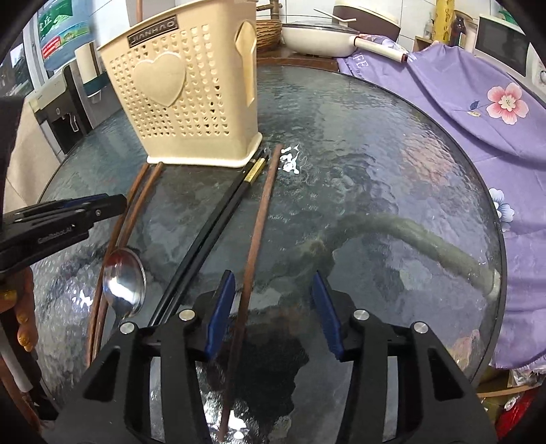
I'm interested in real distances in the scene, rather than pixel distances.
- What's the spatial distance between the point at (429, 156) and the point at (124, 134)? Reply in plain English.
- Roughly 488 millimeters.
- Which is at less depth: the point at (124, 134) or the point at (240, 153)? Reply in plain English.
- That's the point at (240, 153).
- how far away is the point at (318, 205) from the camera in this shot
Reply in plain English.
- Roughly 169 millimeters from the viewpoint.
